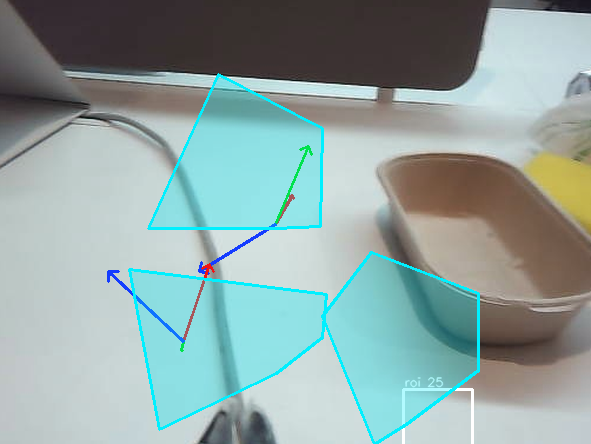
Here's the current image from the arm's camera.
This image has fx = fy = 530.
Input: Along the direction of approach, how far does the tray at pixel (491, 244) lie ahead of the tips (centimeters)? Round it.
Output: About 29 cm.
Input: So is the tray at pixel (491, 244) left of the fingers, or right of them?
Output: Hmm, right.
